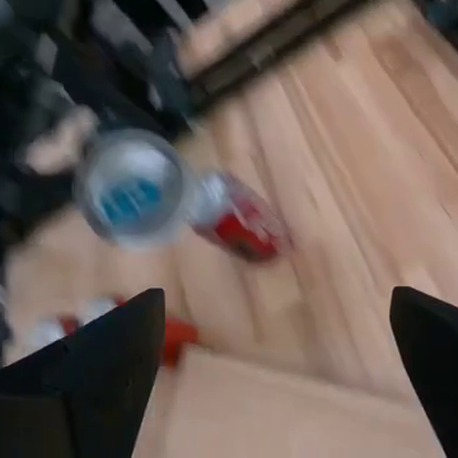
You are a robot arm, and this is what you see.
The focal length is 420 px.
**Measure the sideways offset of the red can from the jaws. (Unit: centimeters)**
1.8 centimeters left

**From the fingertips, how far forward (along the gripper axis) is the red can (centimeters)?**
25.2 centimeters

